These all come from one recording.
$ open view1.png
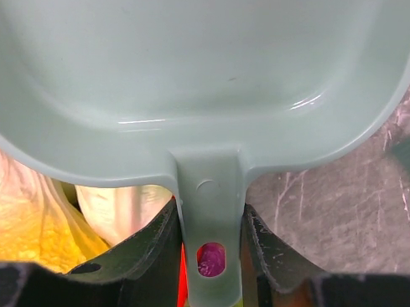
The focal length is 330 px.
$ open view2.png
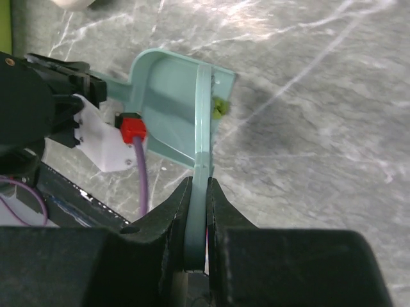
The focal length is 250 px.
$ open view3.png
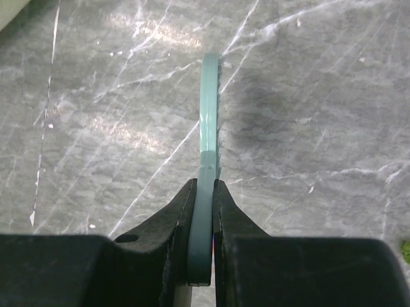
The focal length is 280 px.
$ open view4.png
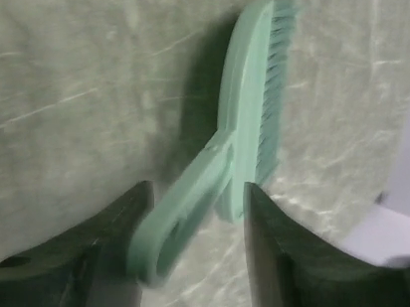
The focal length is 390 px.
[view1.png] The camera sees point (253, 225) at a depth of 4.4 inches.
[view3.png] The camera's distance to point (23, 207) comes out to 15.6 inches.
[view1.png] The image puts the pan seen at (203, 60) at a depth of 5.1 inches.
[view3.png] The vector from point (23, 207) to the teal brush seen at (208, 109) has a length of 14.1 inches.
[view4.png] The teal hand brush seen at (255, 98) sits 7.6 inches from the camera.
